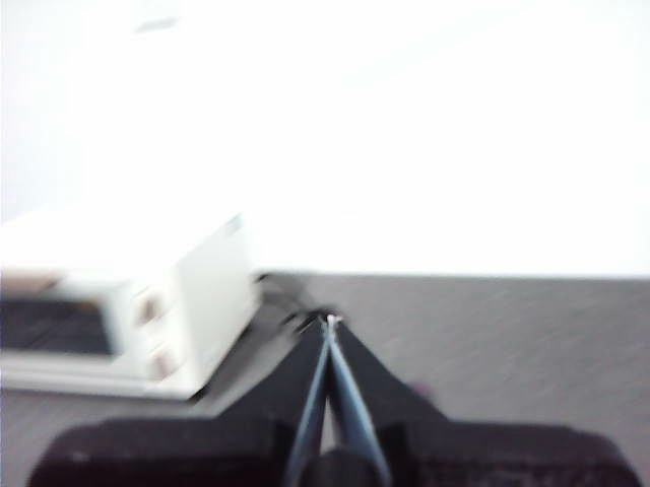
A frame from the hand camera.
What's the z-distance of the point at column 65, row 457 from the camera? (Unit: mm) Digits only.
52

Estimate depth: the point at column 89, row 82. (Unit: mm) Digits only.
831

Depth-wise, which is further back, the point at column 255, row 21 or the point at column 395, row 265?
point at column 395, row 265

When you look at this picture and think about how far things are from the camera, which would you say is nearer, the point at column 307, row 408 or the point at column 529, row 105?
point at column 307, row 408

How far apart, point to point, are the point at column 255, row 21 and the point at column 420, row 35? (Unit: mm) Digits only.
264

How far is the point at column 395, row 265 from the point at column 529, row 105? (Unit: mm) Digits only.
346

